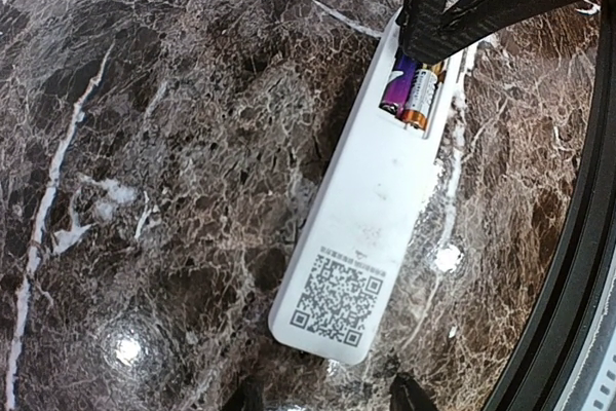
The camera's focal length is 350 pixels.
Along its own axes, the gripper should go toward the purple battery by 29 millimetres to the right and 78 millimetres up.
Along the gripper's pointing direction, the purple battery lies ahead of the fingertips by 79 millimetres.
